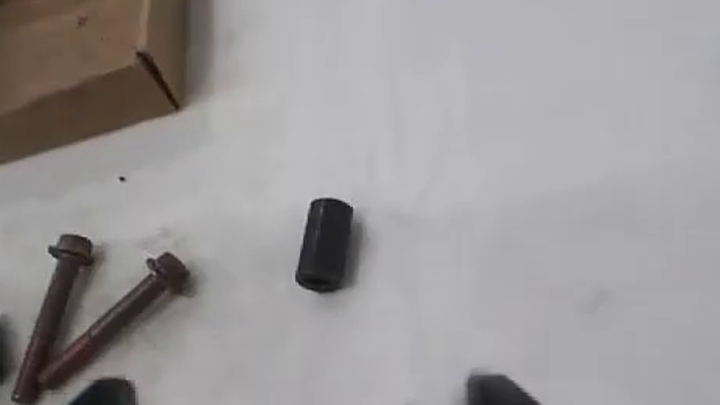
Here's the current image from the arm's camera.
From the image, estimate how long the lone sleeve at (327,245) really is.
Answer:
36 mm
